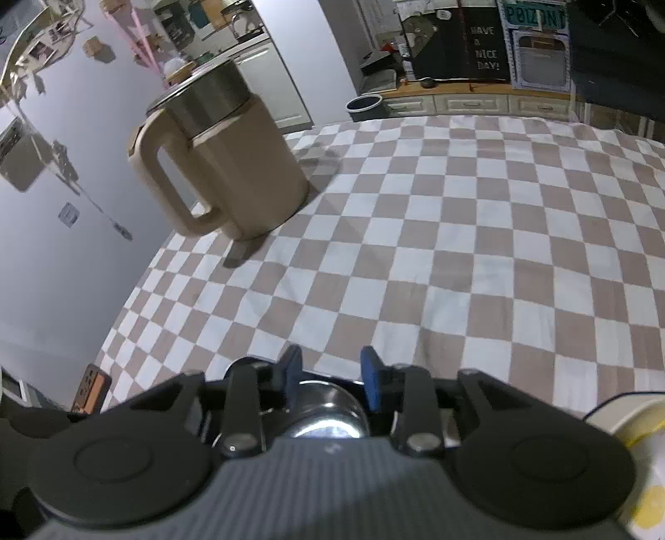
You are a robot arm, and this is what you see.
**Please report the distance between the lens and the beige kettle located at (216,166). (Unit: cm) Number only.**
30.6

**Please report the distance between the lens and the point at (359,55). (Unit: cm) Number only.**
170.4

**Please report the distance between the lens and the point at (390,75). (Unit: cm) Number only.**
172.8

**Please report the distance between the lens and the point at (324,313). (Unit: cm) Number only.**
28.4

